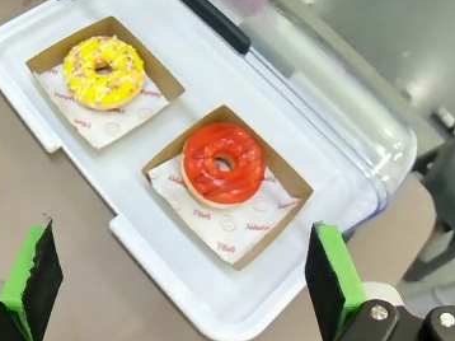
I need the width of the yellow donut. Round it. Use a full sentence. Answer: The estimated width of the yellow donut is 9cm.
